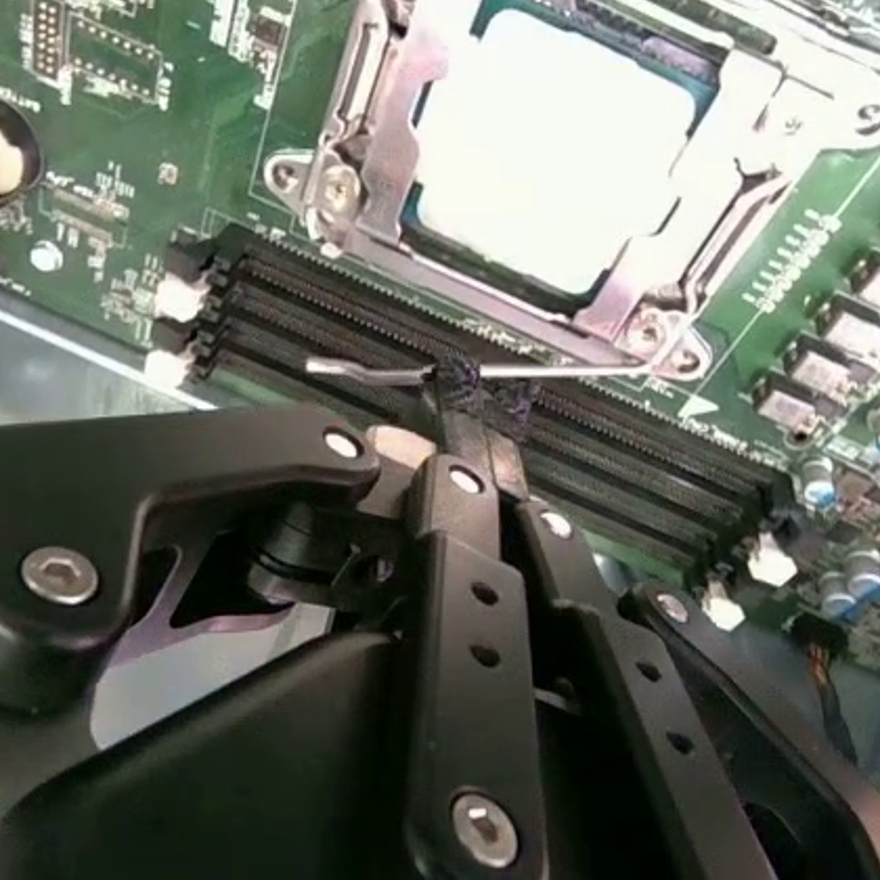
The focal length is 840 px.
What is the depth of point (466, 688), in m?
0.076
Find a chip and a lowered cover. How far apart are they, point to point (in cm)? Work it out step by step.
Chip: pixel (556, 137), depth: about 14.8 cm
Lowered cover: pixel (367, 86), depth: about 15.3 cm
Difference across the image: about 3.6 cm
Depth difference = 15.3 - 14.8 = 0.5 cm
Total distance = sqrt(difference across the image^2 + depth difference^2) = sqrt(3.6^2 + 0.5^2) = 3.6 cm
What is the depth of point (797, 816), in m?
0.093
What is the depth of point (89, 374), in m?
0.209
